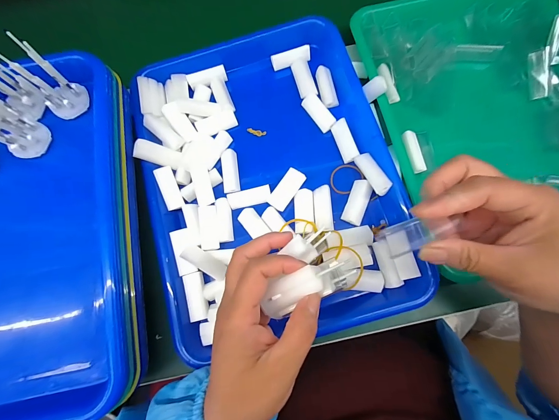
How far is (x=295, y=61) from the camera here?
317 millimetres

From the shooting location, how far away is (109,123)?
0.258 m

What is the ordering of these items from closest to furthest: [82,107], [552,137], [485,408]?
1. [485,408]
2. [82,107]
3. [552,137]

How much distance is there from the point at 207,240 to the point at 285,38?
0.252m

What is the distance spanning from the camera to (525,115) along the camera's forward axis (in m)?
0.316

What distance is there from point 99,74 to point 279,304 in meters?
0.275

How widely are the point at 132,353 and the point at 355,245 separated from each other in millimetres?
219

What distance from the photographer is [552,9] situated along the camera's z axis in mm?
326

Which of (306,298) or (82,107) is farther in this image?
(82,107)

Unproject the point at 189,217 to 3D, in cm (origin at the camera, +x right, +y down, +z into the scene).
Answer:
(-9.4, 0.8, 27.9)

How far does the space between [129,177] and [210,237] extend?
0.101 m

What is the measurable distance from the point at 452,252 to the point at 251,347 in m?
0.142

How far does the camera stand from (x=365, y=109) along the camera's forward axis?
286 millimetres

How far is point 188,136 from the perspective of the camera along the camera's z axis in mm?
300

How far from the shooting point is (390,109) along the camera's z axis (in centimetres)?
29.7

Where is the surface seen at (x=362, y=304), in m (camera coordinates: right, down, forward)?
(0.082, 0.093, 0.265)

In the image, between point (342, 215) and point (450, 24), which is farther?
point (450, 24)

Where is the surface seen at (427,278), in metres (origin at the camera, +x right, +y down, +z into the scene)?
(0.135, 0.063, 0.246)

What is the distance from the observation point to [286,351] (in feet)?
0.558

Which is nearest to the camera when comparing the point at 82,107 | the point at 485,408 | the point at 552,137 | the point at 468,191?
the point at 468,191

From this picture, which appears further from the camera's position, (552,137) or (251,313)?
(552,137)

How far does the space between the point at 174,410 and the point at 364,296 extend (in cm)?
18.4

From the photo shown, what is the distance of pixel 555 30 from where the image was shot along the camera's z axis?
0.310m
